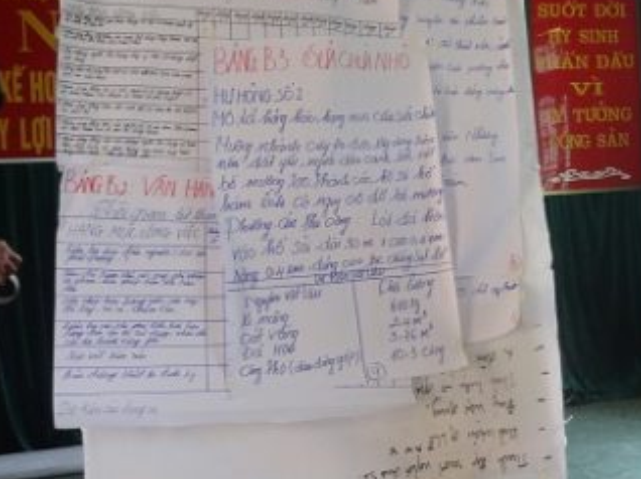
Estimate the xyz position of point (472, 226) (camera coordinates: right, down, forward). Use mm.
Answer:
(317, -27, 2262)

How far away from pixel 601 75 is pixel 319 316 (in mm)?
4201

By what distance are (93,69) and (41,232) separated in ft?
9.95

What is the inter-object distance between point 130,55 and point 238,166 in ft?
0.93

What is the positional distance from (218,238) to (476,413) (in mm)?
674

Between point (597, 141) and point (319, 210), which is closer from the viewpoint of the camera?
point (319, 210)

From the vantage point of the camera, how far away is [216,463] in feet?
6.96

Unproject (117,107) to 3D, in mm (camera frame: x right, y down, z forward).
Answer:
(-369, -242, 2023)

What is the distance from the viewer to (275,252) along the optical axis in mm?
2092

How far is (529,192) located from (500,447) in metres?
0.55

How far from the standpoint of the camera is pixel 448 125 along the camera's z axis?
88.8 inches

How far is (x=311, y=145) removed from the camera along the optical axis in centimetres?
212

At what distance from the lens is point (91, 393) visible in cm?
202

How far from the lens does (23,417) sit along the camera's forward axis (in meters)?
4.92

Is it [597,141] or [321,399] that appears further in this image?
[597,141]

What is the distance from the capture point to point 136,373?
6.69ft

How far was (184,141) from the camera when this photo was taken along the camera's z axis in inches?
80.8

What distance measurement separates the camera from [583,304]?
5.88 m

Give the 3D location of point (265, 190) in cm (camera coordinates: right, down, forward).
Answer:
(-10, -9, 208)

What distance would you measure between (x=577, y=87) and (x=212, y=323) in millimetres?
4195

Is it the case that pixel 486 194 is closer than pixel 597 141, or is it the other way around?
pixel 486 194
